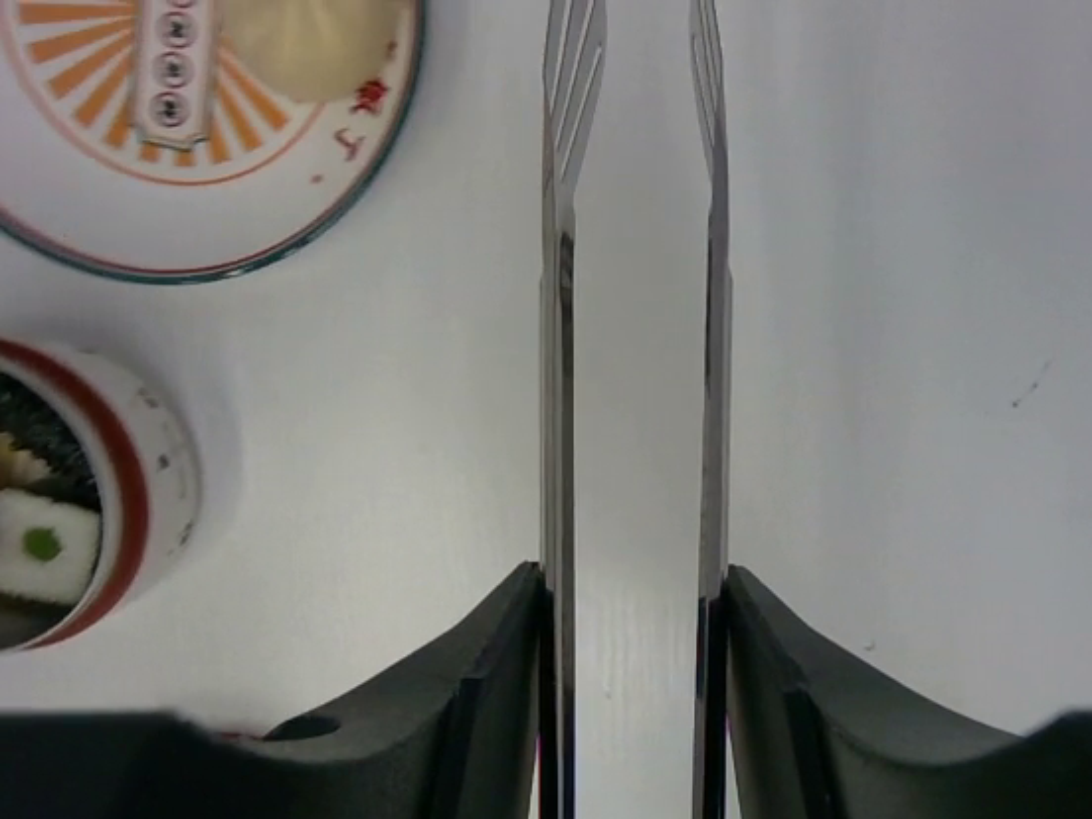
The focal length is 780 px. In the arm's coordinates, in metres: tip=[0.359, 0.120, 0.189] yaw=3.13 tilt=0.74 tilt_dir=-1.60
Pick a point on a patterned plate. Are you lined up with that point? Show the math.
Patterned plate: at (155, 167)
Spot straight below the gripper: (629, 473)
Error right in the picture ≈ -0.179 m
Error up in the picture ≈ 0.120 m
Picture right, in the arm's axes = (cos(yaw), sin(yaw)) = (cos(3.13), sin(3.13)) = (-1.000, 0.012)
Picture up, in the arm's axes = (-sin(yaw), cos(yaw)) = (-0.012, -1.000)
Move = error right × picture right + error up × picture up = -0.179 × (-1.000, 0.012) + 0.120 × (-0.012, -1.000) = (0.178, -0.122) m
New position = tip + move = (0.359, 0.120) + (0.178, -0.122) = (0.537, -0.002) m
Length of the move = √(0.178² + (-0.122)²) = 0.216 m
Lined up (within 0.02 m)? 0.216 ≥ 0.02, so no
